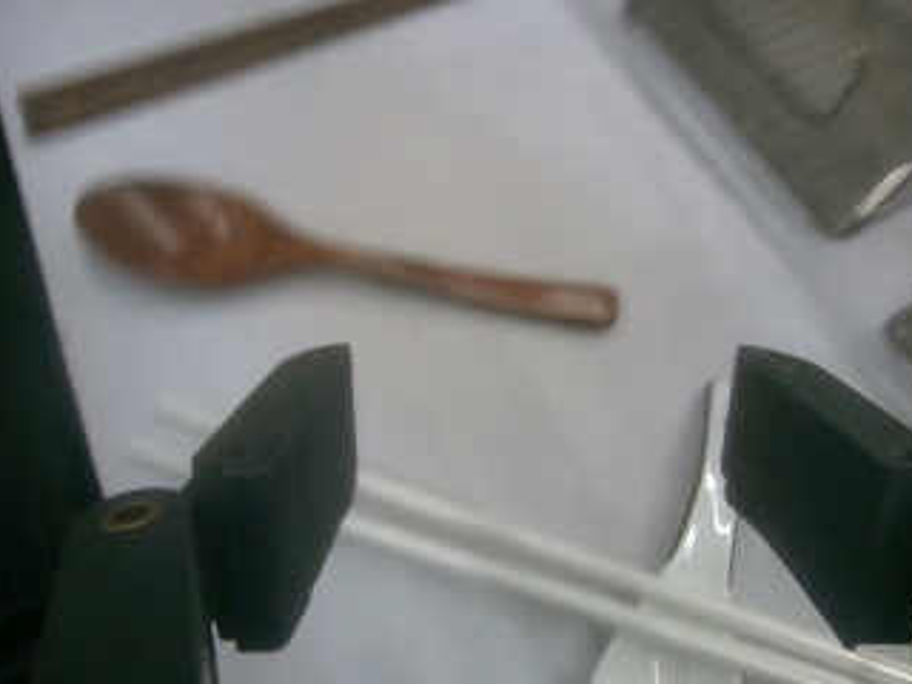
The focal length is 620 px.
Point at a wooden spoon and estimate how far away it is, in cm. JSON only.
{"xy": [189, 235], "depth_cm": 19.9}
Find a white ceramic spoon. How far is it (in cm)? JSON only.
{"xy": [708, 577], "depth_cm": 18.5}
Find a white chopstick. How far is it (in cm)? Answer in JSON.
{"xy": [762, 631], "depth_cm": 18.1}
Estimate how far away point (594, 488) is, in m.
0.20
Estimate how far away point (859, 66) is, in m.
0.20
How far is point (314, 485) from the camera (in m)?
0.08
